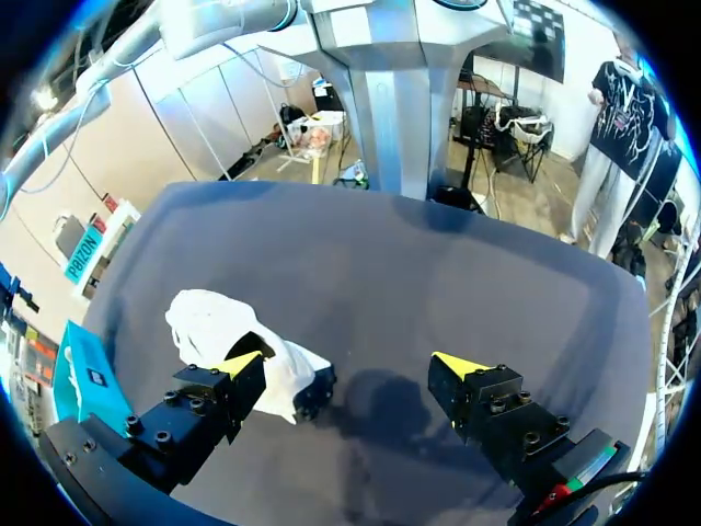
(1) Do you think the surface at 226,140 or the surface at 285,262 is closer to the camera? Answer in JSON.
Solution: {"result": "surface at 285,262"}
(2) does the surface at 452,102 exceed 0.3 m in distance from the camera
Answer in JSON.
Solution: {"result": true}
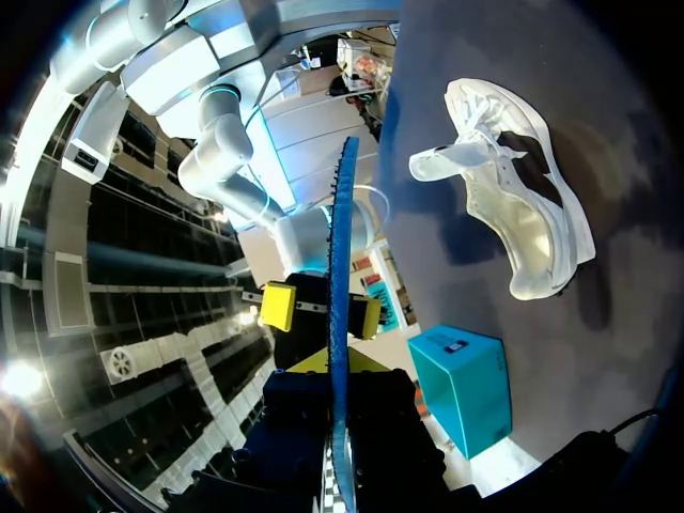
(3) Do you think the surface at 313,90 or the insole at 339,245 is closer to the camera? Answer in JSON.
Solution: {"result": "insole at 339,245"}
(4) does the surface at 388,99 exceed 0.7 m in distance from the camera
Answer in JSON.
Solution: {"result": false}
